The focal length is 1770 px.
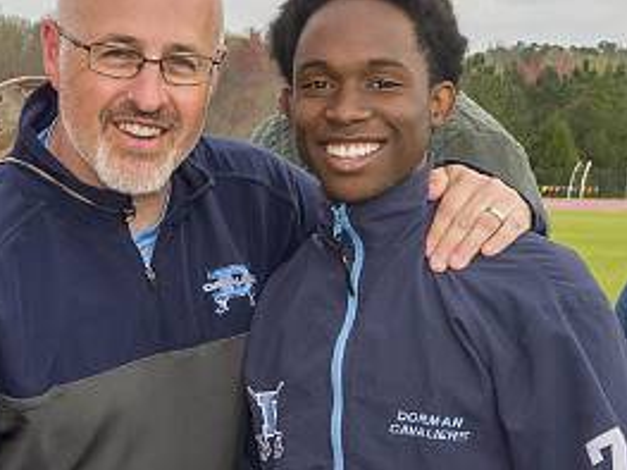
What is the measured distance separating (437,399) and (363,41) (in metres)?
0.52

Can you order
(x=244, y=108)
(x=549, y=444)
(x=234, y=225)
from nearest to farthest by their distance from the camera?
1. (x=549, y=444)
2. (x=234, y=225)
3. (x=244, y=108)

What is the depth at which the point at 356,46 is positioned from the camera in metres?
2.54

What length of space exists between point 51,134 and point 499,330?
821 millimetres

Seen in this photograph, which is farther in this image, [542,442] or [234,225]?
[234,225]

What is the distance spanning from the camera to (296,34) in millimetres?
2707

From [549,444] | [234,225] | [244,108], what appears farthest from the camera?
[244,108]

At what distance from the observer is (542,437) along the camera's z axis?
239 cm

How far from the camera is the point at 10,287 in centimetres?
256

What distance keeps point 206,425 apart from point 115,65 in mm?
558

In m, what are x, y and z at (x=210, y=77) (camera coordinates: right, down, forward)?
(-0.16, -0.25, 2.76)

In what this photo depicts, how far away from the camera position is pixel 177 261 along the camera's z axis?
2.72 metres

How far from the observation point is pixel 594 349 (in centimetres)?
242

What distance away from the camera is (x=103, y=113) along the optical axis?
266cm

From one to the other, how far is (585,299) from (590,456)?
0.22 m

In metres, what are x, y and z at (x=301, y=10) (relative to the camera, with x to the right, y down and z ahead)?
(-0.02, -0.34, 2.68)

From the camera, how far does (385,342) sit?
2466 millimetres

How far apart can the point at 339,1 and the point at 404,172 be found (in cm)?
27

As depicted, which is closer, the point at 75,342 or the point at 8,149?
the point at 75,342

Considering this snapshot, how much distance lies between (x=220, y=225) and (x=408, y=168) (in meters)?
0.37

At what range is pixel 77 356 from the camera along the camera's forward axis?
2576 millimetres

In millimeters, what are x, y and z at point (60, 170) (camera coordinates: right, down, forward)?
(-381, -97, 2668)
